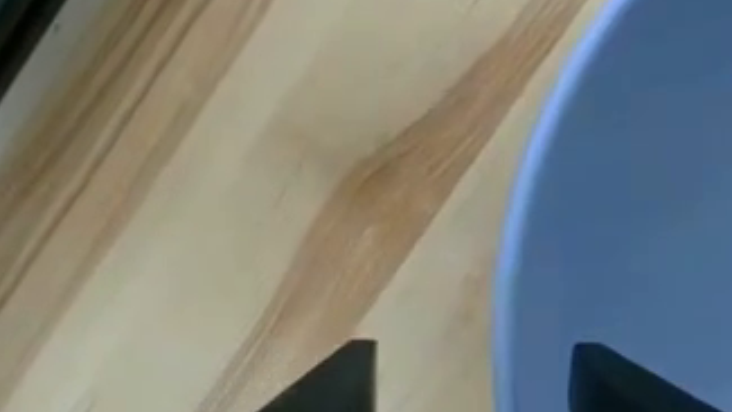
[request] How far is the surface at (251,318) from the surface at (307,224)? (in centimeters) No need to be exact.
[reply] 3
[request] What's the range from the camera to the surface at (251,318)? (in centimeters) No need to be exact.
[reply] 17
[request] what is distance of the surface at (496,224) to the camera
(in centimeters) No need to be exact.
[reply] 17
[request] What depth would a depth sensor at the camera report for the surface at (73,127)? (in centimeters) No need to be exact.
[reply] 17
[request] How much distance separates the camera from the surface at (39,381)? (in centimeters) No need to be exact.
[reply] 18
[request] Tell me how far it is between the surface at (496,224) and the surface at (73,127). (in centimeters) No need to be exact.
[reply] 10
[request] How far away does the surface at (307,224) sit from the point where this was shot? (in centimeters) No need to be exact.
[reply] 17
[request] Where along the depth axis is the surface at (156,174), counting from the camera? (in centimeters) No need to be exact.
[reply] 17
